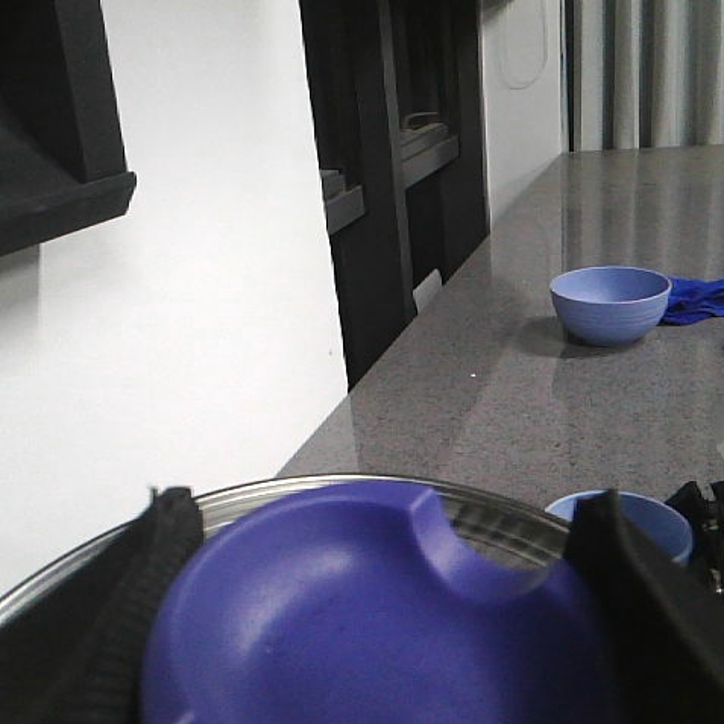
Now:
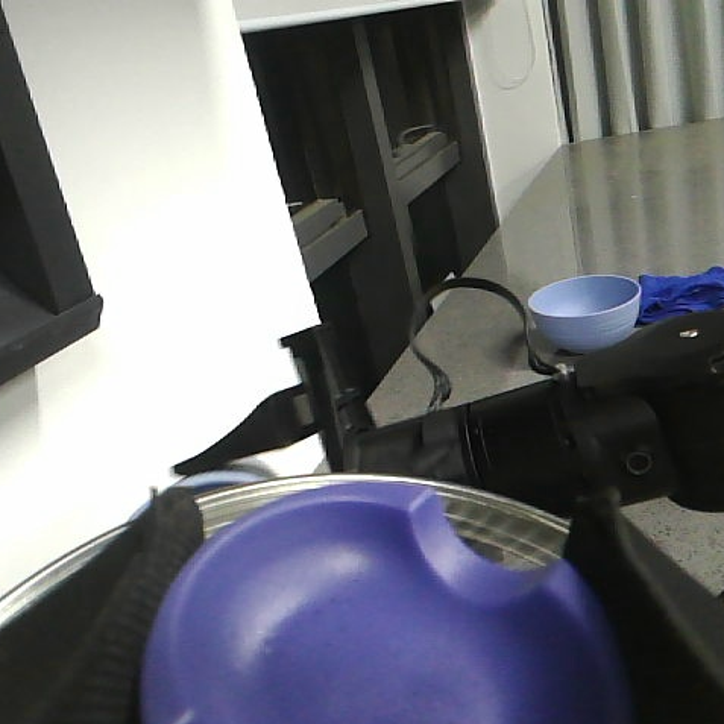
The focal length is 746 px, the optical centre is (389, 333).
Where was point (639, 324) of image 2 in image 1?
[663, 321]
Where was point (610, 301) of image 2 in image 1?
[639, 292]
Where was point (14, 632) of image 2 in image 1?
on the gripper
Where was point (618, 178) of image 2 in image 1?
[622, 188]
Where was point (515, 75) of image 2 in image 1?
[523, 76]
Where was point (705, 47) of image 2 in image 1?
[715, 73]
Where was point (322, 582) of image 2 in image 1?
moved
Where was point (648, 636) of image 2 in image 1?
on the gripper
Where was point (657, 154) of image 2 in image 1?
[658, 170]
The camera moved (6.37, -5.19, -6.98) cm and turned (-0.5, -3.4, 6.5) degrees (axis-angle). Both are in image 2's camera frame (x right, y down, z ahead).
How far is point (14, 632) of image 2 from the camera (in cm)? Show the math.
In image 1: it moves with the camera, so can't triangulate
Estimated depth: about 7.2 cm
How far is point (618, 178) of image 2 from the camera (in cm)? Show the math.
In image 1: (622, 188)
Lens distortion: small
Without the rotation = (622, 188) rotated by (0.5, 3.4, -6.5) degrees = (653, 150)
Disparity in x = 653 - 618 = 35 px
Pixels from centre = 653 - 389 = 264 px
Depth = (focal length * move right - pixels from centre * move ahead) / disparity = (746 * 6.37 - 264 * (-6.98)) / 35 = (4752.02 - (-1842.72)) / 35 = 6594.74 / 35 = 188.4 cm
